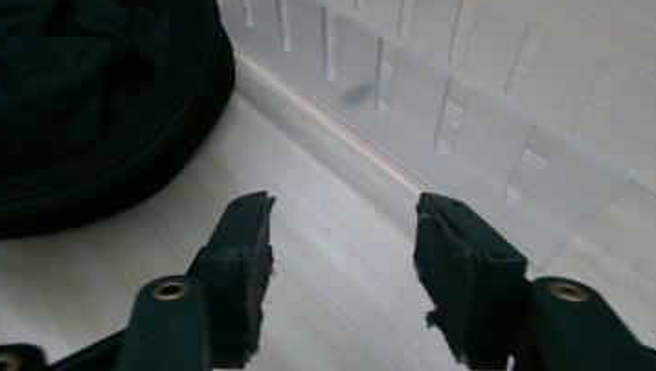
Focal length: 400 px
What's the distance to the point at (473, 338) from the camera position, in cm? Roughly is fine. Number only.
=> 8
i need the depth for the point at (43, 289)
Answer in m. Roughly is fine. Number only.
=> 0.18
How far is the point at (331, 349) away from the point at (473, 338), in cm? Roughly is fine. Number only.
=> 10
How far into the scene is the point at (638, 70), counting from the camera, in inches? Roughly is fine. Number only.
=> 7
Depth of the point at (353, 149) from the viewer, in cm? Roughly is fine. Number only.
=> 24
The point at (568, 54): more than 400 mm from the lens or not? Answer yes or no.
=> No
